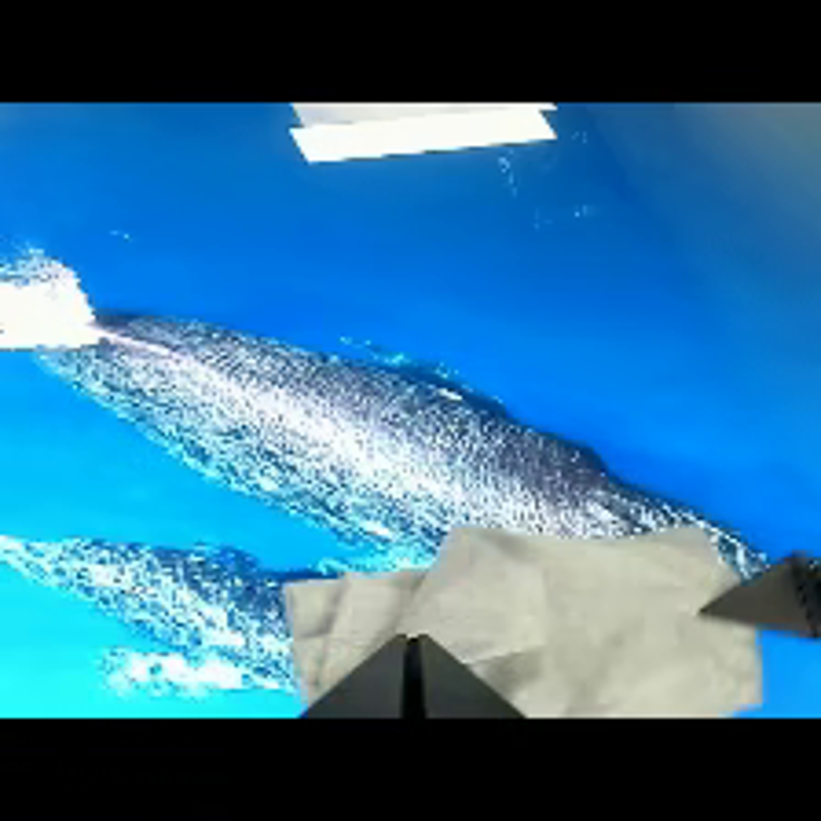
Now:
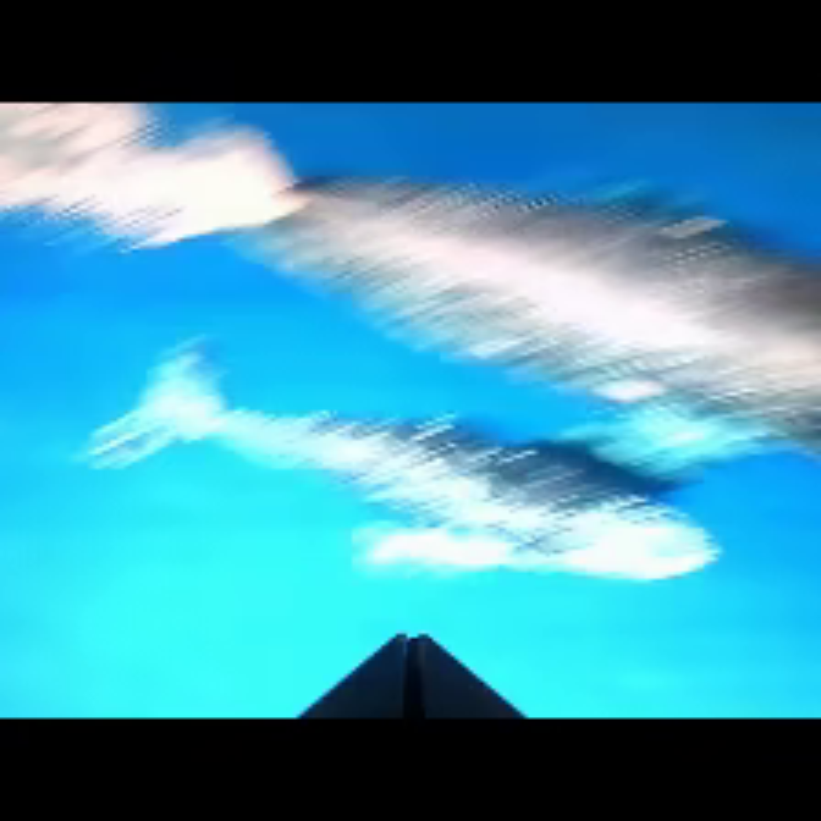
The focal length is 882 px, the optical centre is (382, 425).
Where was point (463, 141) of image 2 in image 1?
[225, 293]
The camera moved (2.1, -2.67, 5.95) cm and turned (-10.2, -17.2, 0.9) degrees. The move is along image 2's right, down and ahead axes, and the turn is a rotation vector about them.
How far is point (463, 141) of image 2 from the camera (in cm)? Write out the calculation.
In image 1: (225, 293)
Lens distortion: small
Corrected for the turn = (225, 293) rotated by (10.2, 17.2, -0.9) degrees = (488, 128)
Parallax in x = 488 - 463 = 25 px
Pixels from centre = 488 - 382 = 106 px
Depth = (focal length × move right - pixels from centre × move ahead) / parallax = (882 × 2.1 - 106 × 5.95) / 25 = (1852.2 - 630.7) / 25 = 1221.5 / 25 = 48.9 cm
